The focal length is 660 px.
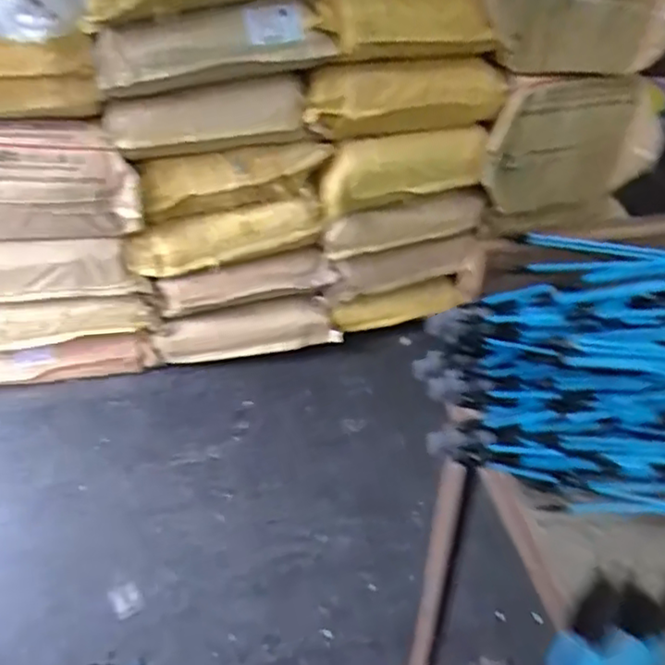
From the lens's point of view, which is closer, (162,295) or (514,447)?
(514,447)

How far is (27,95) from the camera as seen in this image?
1140 millimetres

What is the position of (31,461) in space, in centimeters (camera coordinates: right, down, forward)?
(-60.6, 25.9, 134.8)

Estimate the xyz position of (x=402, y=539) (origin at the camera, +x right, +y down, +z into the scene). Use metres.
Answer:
(0.134, 0.395, 1.247)

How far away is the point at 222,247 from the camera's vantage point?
4.633 feet

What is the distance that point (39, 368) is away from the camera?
1.469 meters

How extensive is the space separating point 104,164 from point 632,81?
3.537 feet

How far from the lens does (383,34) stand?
3.939 feet

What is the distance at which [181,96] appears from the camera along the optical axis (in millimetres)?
1291

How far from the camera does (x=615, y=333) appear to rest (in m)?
0.400

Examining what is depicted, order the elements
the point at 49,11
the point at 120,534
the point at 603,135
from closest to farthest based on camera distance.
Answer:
1. the point at 49,11
2. the point at 120,534
3. the point at 603,135

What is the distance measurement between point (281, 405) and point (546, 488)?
3.533ft

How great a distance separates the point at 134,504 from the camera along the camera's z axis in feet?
4.306

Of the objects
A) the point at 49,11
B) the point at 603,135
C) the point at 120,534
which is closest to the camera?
the point at 49,11

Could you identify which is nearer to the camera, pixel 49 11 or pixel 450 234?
pixel 49 11

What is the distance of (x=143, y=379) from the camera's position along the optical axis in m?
1.539

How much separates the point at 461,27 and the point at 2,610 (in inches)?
52.18

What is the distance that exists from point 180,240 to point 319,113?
38.8 centimetres

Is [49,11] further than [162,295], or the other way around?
[162,295]

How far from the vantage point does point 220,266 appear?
56.56 inches

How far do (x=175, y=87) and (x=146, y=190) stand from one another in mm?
212

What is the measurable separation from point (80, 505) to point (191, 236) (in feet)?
1.904

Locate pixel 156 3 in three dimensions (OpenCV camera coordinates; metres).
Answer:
(-0.299, -0.560, 1.124)
